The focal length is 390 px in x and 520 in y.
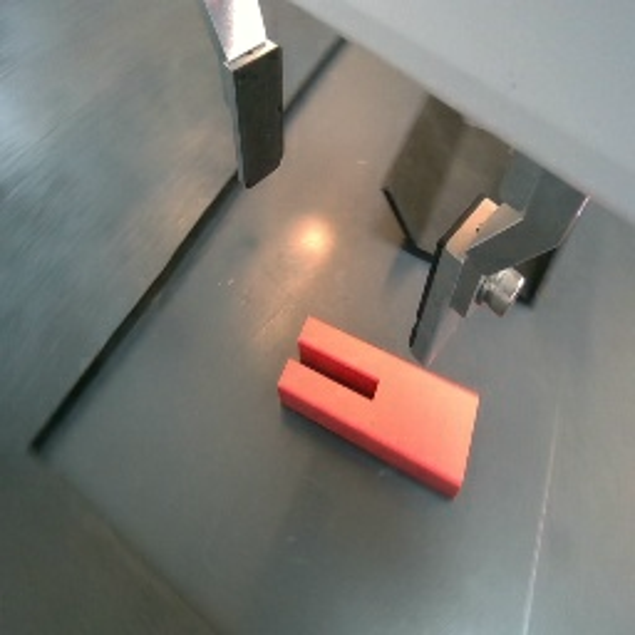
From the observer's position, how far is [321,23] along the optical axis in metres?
0.386

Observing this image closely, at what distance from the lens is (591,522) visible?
187 millimetres

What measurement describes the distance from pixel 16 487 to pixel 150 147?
0.175 metres

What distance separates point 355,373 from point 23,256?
19.6 centimetres

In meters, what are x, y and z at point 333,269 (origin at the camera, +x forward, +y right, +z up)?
(0.269, 0.016, 0.026)

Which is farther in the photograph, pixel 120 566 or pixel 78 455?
pixel 78 455

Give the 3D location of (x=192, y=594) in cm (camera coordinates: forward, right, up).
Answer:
(18.3, -5.6, -9.8)

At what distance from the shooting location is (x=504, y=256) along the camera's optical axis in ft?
0.308

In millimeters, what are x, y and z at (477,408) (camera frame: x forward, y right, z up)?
(201, 87, -34)

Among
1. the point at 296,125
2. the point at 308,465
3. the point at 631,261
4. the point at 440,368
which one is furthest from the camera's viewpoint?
the point at 296,125

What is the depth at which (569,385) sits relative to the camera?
8.65 inches

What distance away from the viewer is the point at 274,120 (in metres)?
0.156

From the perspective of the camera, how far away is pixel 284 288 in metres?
0.264

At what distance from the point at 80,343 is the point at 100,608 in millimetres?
120

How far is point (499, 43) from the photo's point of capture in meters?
0.061

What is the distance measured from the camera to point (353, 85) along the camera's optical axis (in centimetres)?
37.2

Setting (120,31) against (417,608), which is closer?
(417,608)

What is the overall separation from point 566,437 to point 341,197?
190 mm

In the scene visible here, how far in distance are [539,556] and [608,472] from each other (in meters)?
0.053

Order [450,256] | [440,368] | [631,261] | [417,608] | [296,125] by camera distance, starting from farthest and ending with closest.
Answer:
[296,125] → [631,261] → [440,368] → [417,608] → [450,256]

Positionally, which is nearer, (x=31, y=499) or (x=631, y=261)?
(x=31, y=499)

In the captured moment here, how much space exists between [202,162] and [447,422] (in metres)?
0.219

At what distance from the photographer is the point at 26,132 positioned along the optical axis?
22.8cm
